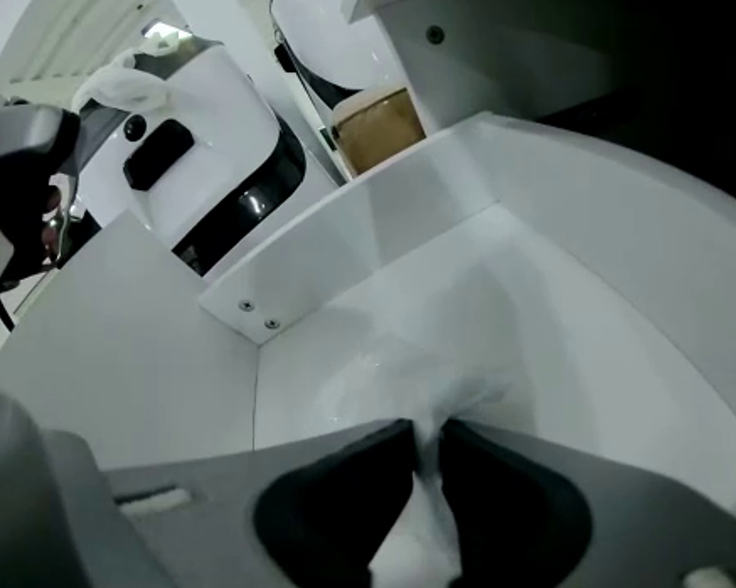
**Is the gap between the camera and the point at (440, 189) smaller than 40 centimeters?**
Yep.

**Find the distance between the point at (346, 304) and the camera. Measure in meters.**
Approximately 0.240 meters.

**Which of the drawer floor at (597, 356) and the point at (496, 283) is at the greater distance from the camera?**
The point at (496, 283).

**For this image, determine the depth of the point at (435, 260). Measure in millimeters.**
Approximately 212 millimeters.

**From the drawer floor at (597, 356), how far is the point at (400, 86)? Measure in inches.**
Approximately 13.1 inches.

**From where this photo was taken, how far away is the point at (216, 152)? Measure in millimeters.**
Approximately 507 millimeters.

